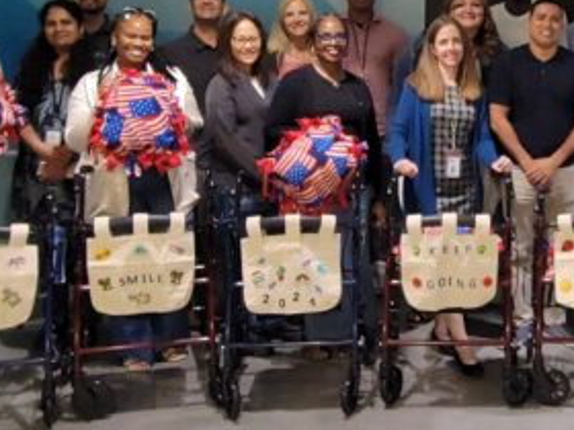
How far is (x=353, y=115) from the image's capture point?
14.7 feet

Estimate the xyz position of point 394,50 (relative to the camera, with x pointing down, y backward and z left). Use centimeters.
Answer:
(-94, -560, -62)

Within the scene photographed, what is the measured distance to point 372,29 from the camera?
5.61 metres

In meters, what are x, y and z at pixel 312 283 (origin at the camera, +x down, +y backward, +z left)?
(0.27, -4.09, -0.12)

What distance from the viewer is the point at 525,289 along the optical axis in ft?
15.5

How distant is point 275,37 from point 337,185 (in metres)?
1.09

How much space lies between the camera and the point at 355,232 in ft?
13.8

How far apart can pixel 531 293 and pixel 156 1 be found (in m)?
3.09

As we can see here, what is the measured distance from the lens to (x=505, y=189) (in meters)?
4.09

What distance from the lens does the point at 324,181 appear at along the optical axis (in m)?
4.25

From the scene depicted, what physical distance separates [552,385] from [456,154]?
3.62 ft

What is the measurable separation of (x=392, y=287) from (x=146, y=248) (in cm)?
109

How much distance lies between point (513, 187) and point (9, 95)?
7.39ft

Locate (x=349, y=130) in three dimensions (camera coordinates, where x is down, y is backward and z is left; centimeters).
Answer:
(-39, -450, -29)

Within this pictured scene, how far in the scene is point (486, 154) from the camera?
4407 millimetres

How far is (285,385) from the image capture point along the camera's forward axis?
4.60 meters

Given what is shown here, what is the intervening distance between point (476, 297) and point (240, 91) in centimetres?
147

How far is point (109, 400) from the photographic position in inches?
176
